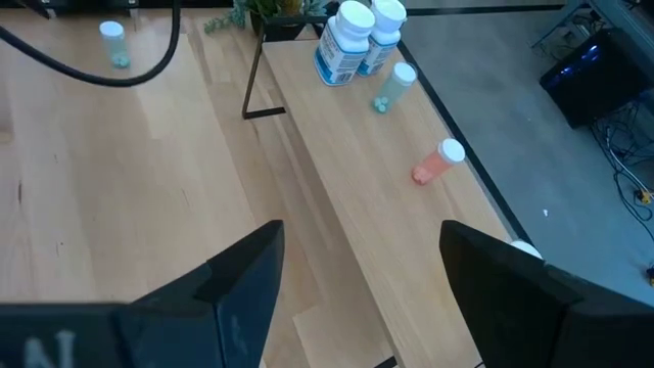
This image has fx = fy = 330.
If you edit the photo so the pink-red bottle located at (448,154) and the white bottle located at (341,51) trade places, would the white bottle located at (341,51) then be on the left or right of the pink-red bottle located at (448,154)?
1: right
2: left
1
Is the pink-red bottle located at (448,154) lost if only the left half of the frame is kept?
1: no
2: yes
2
